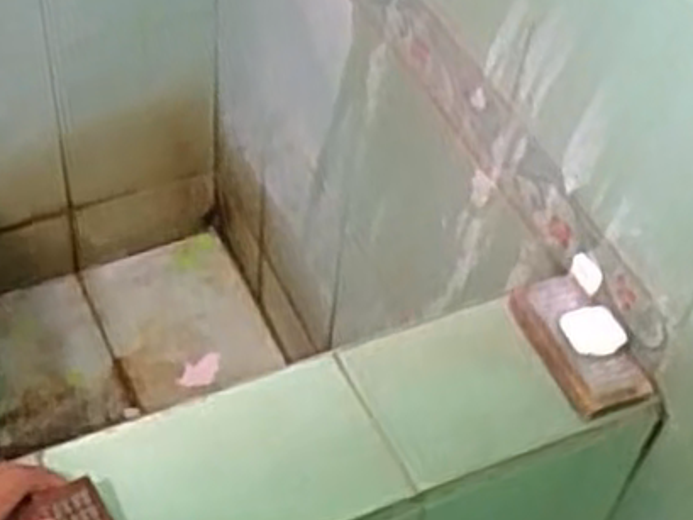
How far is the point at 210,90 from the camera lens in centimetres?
159.2

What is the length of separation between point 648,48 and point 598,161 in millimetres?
90

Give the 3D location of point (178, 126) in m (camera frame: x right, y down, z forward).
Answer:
(-0.221, -0.176, 1.606)

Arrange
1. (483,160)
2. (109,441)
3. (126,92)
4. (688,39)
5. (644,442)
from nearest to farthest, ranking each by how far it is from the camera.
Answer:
(688,39)
(109,441)
(644,442)
(483,160)
(126,92)

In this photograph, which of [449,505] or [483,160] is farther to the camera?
[483,160]

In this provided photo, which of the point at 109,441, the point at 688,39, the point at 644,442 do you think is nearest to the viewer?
the point at 688,39

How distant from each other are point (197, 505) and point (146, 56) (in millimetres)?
923

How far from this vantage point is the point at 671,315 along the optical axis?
0.784 m

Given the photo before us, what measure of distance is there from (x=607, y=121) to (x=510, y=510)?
0.867ft

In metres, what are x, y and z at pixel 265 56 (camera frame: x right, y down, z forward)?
(-0.102, -0.253, 1.535)

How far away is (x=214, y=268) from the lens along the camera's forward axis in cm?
172.8

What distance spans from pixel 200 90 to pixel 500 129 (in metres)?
0.751

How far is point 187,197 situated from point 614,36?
990 millimetres

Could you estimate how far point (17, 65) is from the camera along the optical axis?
148.8 cm

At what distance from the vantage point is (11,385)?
1640mm

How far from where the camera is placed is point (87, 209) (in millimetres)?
1640

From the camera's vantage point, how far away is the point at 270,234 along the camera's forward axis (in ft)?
5.120

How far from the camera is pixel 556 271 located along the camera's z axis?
0.883 metres

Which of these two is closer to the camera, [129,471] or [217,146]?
[129,471]

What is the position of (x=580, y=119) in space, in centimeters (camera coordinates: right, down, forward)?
(14.8, -8.9, 81.0)

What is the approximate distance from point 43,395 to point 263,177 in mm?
453

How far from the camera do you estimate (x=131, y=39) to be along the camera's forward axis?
1.527m

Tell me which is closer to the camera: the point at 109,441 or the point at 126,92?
the point at 109,441
